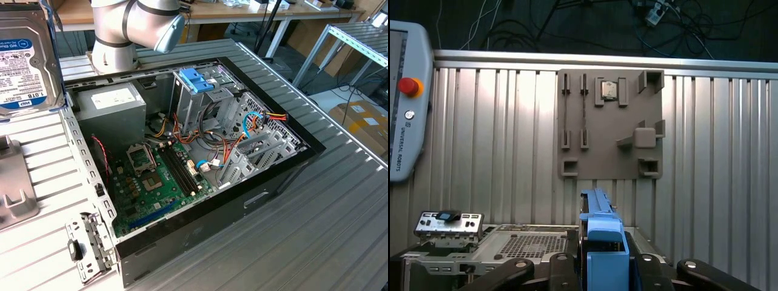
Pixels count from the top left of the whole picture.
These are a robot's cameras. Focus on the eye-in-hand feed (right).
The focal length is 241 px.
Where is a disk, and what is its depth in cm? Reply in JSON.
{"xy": [599, 227], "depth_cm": 12.0}
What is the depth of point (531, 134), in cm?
47.5
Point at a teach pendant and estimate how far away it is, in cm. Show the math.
Pixel: (408, 103)
Endpoints: (411, 23), (411, 172)
Size in the image = 172 - 23 = 149 px
True size ≈ 27.7 cm
Distance = focal length × true size / size in the image = 241 × 27.7 / 149 = 44.8 cm
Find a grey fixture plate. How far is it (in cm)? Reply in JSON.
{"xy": [608, 121], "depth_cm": 47.3}
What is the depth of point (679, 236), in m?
0.477
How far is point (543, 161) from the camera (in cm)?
47.4
